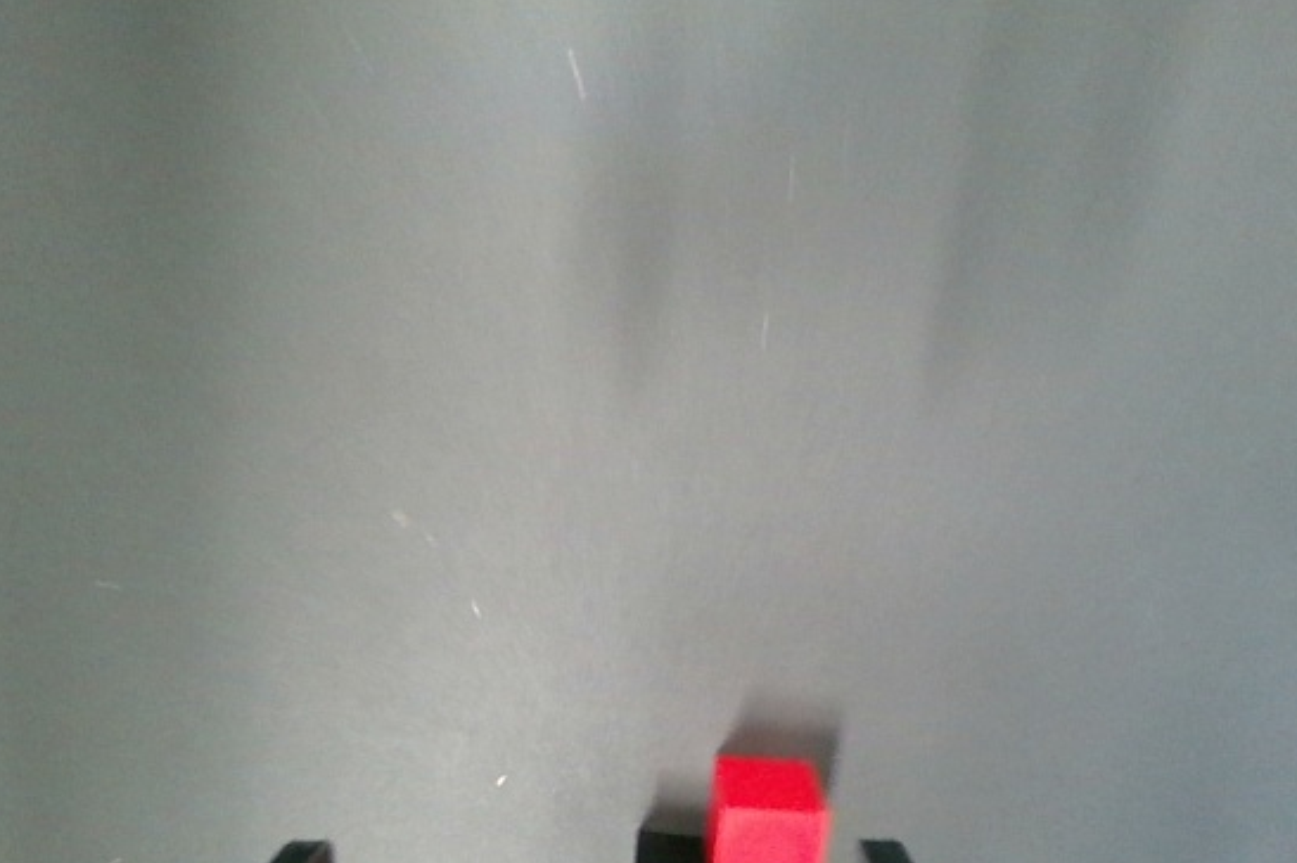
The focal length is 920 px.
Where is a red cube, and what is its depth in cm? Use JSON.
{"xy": [769, 816], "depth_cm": 29.1}
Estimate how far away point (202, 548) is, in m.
0.307
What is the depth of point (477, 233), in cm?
27.8
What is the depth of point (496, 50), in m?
0.264
